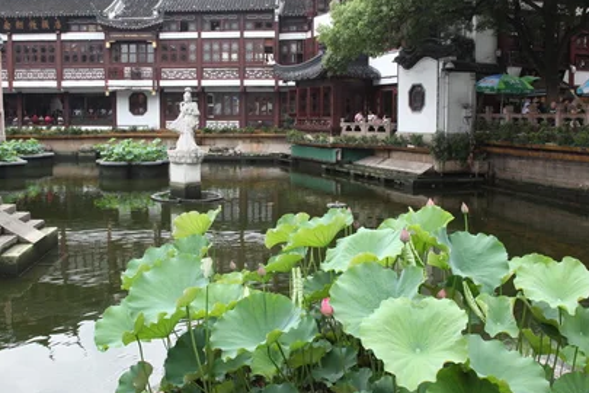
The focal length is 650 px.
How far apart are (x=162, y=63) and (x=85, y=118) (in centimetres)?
509

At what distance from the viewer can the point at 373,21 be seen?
16483 mm

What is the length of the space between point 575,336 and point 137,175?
58.0 ft

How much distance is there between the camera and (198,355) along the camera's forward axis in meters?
3.24

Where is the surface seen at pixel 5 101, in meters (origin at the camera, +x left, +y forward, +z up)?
(15.25, 32.96, 5.01)

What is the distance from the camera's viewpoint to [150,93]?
105 ft

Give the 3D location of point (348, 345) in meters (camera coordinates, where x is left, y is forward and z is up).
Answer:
(-0.28, 3.44, -0.77)

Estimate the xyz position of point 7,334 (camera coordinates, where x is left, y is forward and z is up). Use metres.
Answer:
(2.89, 6.41, -1.39)

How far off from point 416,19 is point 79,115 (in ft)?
70.9

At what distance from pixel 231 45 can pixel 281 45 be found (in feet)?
8.18

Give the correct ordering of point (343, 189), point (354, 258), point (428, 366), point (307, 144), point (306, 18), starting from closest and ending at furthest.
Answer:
point (428, 366) → point (354, 258) → point (343, 189) → point (307, 144) → point (306, 18)

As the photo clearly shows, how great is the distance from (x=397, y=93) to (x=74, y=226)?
1465 centimetres

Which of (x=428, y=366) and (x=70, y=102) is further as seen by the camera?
(x=70, y=102)

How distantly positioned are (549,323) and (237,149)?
25974 millimetres

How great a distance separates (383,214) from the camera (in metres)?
13.9

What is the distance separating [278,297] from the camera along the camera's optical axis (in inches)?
116

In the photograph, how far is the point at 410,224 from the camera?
3620 mm

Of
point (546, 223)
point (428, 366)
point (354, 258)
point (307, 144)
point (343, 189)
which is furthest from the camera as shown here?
point (307, 144)

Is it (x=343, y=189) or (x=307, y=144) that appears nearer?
(x=343, y=189)

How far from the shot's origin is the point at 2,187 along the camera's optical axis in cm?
1802

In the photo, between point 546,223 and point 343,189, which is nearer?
point 546,223

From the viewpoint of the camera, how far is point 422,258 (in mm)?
3830

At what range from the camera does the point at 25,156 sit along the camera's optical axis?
2259 cm
